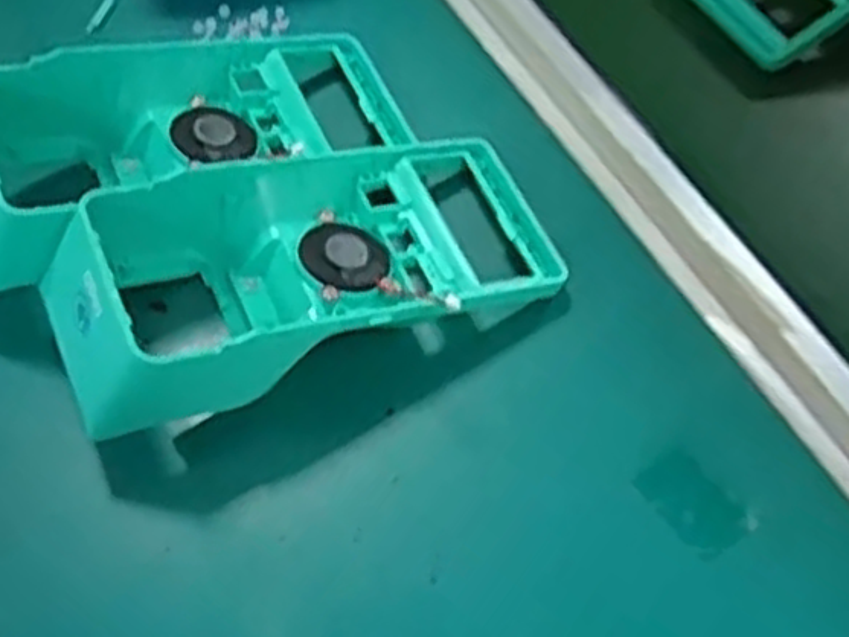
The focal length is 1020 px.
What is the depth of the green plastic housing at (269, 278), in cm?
38.0
